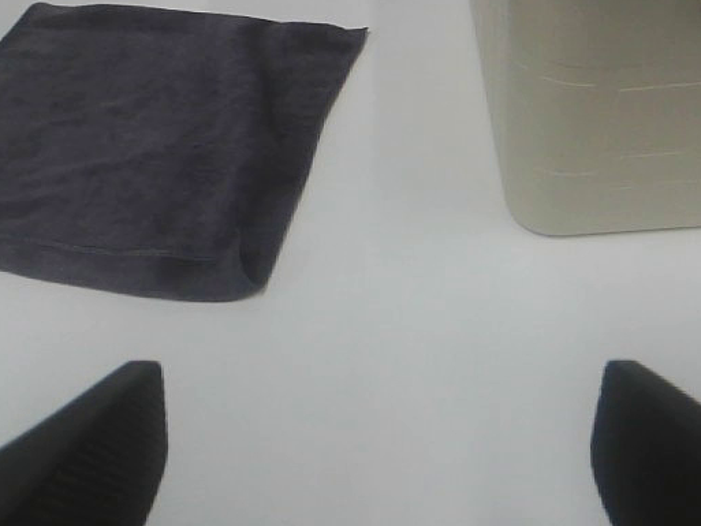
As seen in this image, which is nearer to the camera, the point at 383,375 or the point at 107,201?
the point at 383,375

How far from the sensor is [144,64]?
0.556 meters

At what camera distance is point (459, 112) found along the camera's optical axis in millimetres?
490

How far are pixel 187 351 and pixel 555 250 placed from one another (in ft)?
0.731

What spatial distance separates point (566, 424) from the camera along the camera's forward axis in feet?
1.133

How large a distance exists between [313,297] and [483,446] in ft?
0.423

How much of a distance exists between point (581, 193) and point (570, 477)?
0.152 meters

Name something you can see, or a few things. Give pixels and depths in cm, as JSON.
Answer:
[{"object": "towel", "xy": [127, 138], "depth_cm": 50.2}]

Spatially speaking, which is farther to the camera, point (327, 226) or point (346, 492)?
point (327, 226)

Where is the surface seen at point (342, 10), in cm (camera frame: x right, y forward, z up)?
(-0.7, 57.9, 21.7)

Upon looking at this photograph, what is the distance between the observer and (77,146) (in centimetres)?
50.1

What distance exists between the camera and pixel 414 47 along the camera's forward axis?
0.540 meters

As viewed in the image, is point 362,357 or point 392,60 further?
point 392,60

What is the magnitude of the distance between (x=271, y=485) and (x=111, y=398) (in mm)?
255

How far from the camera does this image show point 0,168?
1.620 feet

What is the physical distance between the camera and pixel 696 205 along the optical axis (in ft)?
1.277

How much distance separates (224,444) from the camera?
1.167 feet

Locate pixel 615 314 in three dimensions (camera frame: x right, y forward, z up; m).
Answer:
(0.148, 0.379, -0.029)
